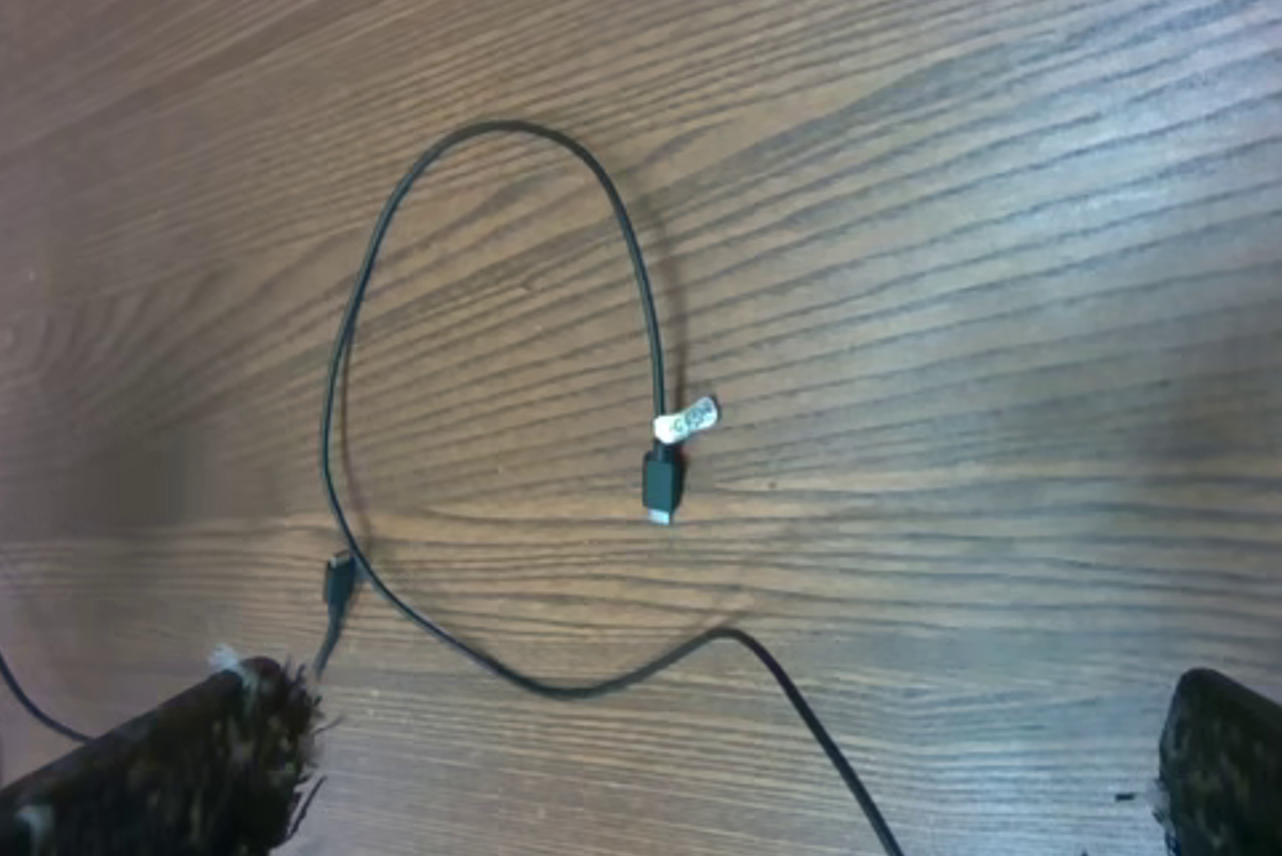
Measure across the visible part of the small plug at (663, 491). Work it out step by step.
Real size ≈ 2.9 cm
Edges: (663, 444), (663, 524)
Size in the image = 524 − 444 = 80 px
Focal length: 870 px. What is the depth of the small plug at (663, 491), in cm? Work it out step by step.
Depth = focal length × real size ÷ size in the image = 870 × 2.9 ÷ 80 = 31.5 cm
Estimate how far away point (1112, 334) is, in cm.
24.2
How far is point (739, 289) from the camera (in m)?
0.289
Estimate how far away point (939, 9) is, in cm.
25.0
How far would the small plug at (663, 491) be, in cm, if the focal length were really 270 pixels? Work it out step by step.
Depth = focal length × real size ÷ size in the image = 270 × 2.9 ÷ 80 = 9.8 cm
